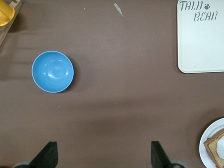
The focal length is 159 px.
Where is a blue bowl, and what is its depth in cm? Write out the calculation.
Position in the image: (53, 71)
Edge pixels: (31, 71), (73, 71)
Apparent size = 73 − 31 = 42 px
True size ≈ 13.1 cm
Depth = focal length × true size / apparent size = 159 × 13.1 / 42 = 49.6 cm
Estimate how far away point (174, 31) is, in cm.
54.8
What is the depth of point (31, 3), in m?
0.535
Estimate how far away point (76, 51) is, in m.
0.550
